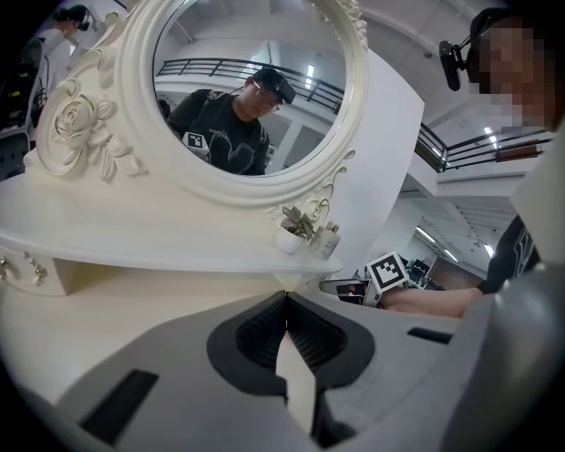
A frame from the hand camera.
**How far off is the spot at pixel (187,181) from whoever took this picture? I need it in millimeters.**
175mm

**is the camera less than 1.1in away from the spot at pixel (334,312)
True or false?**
false

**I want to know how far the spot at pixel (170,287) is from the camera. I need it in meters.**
0.165m

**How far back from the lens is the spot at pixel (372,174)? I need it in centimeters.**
53.2cm

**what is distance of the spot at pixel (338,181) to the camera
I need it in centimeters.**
48.1cm

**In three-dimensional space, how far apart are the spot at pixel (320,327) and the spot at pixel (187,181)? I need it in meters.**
0.231m

